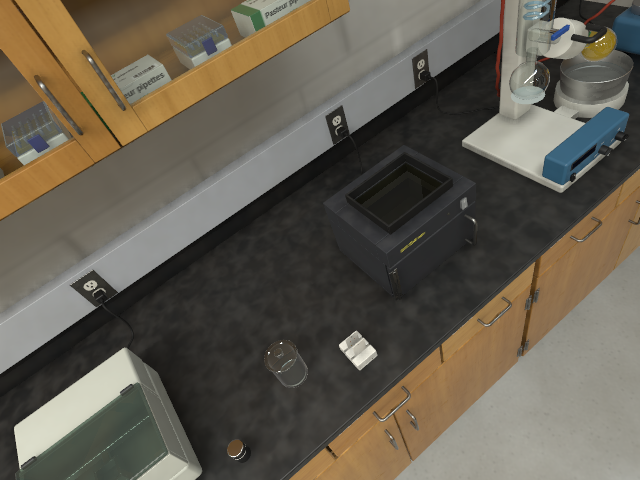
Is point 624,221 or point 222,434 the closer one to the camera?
point 222,434

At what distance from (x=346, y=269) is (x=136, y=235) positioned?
619 mm

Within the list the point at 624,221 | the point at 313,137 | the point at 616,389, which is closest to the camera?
the point at 313,137

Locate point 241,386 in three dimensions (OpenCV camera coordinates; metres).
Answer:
(-0.203, 0.379, 1.123)

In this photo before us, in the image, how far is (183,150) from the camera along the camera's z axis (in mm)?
1257

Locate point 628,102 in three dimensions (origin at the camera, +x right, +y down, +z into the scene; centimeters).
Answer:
(100.6, -44.9, 141.7)

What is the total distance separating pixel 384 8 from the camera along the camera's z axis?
4.603 feet

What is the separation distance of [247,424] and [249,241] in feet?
1.983

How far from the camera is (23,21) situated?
65.4 centimetres

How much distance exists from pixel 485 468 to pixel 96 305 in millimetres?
1490

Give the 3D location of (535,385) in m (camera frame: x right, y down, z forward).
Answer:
(0.880, 0.594, 1.774)

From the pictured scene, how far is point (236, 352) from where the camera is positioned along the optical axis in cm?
119.3

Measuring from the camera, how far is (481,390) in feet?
5.335

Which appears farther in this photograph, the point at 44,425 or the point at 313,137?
the point at 313,137

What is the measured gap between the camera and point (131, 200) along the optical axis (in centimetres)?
124.5

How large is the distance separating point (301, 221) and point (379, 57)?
627 millimetres

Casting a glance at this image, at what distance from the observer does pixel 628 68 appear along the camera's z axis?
1.373 m

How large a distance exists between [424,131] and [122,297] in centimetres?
118.3

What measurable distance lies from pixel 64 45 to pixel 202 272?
839 millimetres

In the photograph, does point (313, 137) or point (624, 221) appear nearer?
point (313, 137)

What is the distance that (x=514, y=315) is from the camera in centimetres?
138.5

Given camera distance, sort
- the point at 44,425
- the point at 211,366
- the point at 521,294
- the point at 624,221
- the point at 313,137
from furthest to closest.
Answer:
the point at 624,221 → the point at 313,137 → the point at 521,294 → the point at 211,366 → the point at 44,425

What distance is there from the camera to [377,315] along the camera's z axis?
1153 mm
